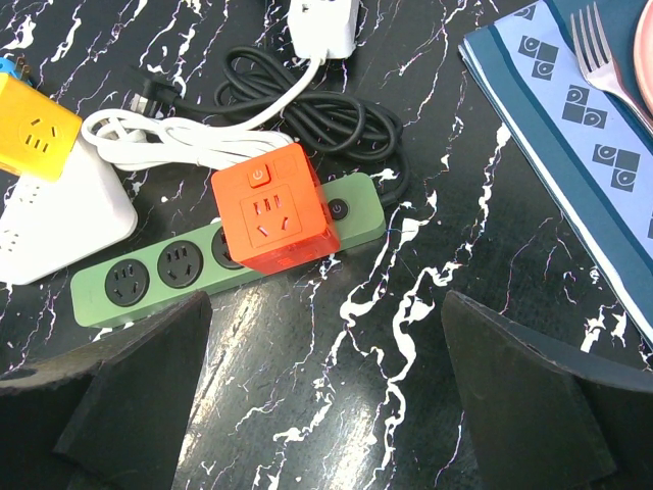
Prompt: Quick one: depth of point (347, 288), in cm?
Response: I'd say 30.7 cm.

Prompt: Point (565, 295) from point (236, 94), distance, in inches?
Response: I'd say 11.9 in.

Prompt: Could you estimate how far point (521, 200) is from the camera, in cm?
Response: That's 30.0 cm.

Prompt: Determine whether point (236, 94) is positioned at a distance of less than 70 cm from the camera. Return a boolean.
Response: True

